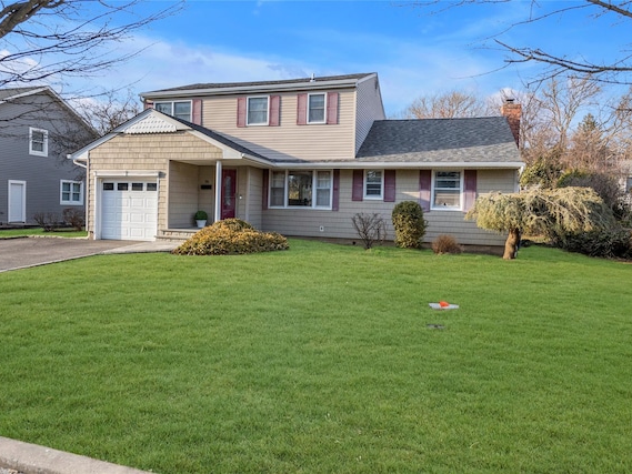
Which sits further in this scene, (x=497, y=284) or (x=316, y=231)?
(x=316, y=231)

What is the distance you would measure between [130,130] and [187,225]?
3695 millimetres

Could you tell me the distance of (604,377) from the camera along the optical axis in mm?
4105

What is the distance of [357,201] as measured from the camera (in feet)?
53.0

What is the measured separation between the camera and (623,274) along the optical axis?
36.0 ft

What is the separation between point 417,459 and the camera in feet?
8.93

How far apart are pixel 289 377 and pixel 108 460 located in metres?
1.60

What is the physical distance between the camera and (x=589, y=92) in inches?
172

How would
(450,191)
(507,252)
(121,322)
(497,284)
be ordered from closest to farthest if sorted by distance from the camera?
(121,322) → (497,284) → (507,252) → (450,191)

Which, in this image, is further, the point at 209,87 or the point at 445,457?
the point at 209,87

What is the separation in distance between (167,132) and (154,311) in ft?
32.4

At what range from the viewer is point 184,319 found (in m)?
5.64

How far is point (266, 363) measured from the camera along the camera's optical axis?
13.9 feet

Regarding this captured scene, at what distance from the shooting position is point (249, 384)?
3752mm

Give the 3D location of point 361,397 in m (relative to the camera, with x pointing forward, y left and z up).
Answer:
(3.54, -0.36, -1.26)

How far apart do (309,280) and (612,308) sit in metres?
4.94

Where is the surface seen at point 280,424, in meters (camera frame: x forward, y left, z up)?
(3.10, 0.25, -1.29)

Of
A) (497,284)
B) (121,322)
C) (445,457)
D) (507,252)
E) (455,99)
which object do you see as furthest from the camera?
(455,99)

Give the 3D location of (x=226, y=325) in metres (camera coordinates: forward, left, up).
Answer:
(5.41, 1.09, -1.07)

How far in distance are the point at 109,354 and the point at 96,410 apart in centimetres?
119

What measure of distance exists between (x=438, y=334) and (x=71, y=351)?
3963 mm

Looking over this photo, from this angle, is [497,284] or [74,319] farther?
[497,284]

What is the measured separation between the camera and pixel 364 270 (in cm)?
973
